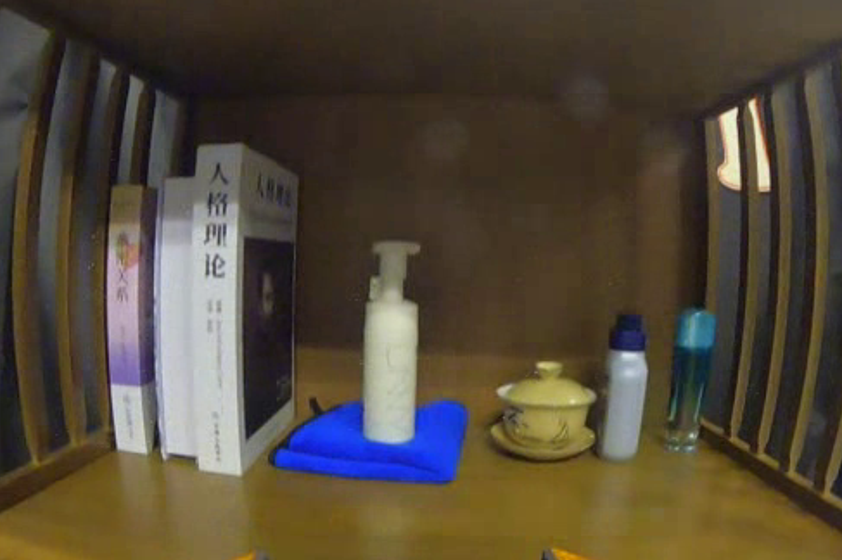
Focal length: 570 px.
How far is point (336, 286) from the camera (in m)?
0.535
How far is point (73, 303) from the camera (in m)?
0.355
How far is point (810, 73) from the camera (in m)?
0.295
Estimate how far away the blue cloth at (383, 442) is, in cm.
43.1
